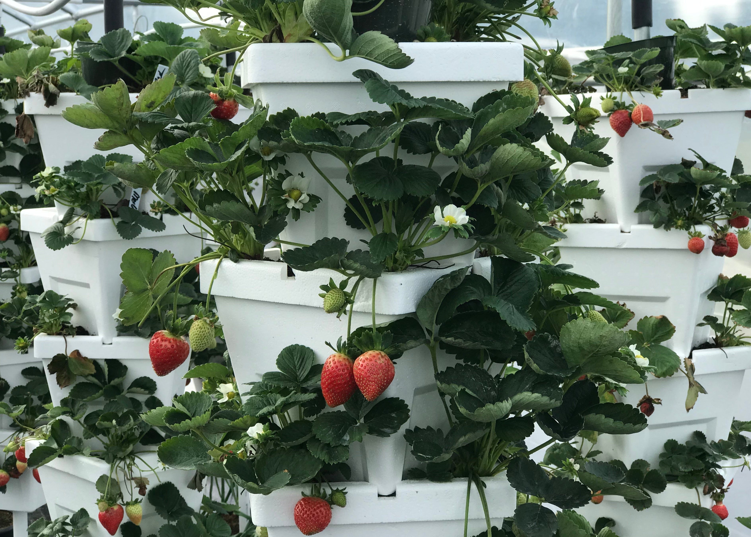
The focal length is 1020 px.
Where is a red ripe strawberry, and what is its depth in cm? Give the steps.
Position in the image: (337, 380)
Endpoints: (336, 405), (339, 353)
Size in the image = sqrt((339 - 336)^2 + (405 - 353)^2) = 52 px
True size: about 4.4 cm
Distance from the camera = focal length * true size / size in the image = 1020 * 4.4 / 52 = 86.3 cm
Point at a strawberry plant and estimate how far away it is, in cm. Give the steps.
Position in the image: (430, 199)
Endpoints: (262, 142), (607, 163)
Size in the image = sqrt((607 - 262)^2 + (163 - 142)^2) = 346 px
True size: about 29.6 cm
Distance from the camera = focal length * true size / size in the image = 1020 * 29.6 / 346 = 87.3 cm
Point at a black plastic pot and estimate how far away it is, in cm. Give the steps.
Position in the image: (659, 58)
Endpoints: (605, 47), (674, 66)
Size in the image = sqrt((674 - 605)^2 + (66 - 47)^2) = 72 px
True size: about 9.9 cm
Distance from the camera = focal length * true size / size in the image = 1020 * 9.9 / 72 = 140.2 cm
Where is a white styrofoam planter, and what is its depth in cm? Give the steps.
Position in the image: (349, 95)
Endpoints: (288, 156), (523, 61)
Size in the image = sqrt((523 - 288)^2 + (156 - 61)^2) = 253 px
True size: about 22.3 cm
Distance from the camera = focal length * true size / size in the image = 1020 * 22.3 / 253 = 89.9 cm
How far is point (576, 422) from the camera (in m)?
0.892
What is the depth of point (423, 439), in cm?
90.1
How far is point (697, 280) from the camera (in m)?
1.437
